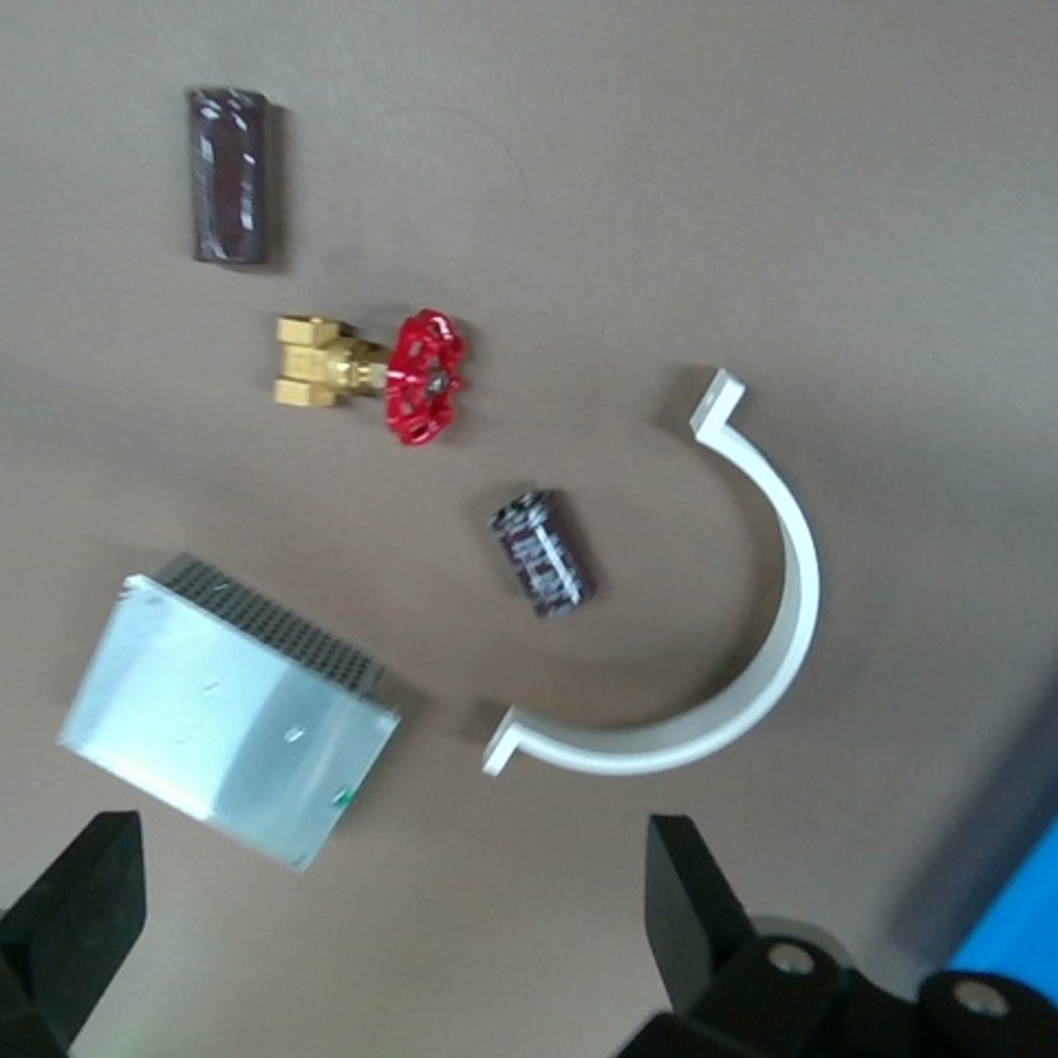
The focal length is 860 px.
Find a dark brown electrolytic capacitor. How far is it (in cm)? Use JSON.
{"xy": [228, 115], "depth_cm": 31.5}
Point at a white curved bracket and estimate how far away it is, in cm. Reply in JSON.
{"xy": [668, 743], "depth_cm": 37.5}
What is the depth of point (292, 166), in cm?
33.7
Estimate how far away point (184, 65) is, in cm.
33.0
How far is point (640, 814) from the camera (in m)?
0.412
